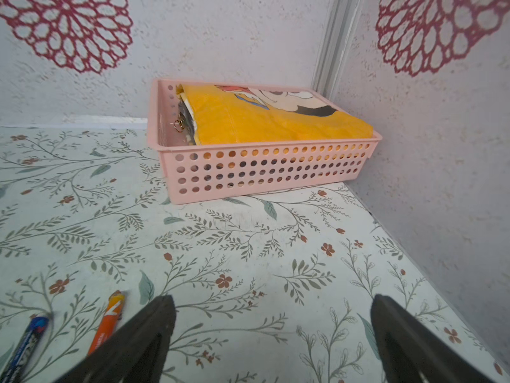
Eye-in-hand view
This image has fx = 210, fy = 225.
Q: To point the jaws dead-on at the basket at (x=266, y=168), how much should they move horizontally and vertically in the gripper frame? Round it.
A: left: 1 cm, down: 2 cm
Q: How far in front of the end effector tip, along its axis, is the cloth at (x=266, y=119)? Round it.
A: about 24 cm
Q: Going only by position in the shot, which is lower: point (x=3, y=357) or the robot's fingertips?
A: point (x=3, y=357)
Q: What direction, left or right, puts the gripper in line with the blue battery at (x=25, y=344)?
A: left
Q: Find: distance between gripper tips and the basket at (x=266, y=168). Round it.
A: about 21 cm
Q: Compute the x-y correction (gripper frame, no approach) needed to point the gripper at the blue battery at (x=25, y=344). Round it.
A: left: 17 cm, down: 7 cm
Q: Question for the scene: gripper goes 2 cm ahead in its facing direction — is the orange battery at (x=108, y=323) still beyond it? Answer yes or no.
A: yes
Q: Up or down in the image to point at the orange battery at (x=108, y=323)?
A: down
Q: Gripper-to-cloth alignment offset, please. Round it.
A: left: 1 cm, up: 3 cm
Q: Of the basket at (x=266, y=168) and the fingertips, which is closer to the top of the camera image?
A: the basket at (x=266, y=168)
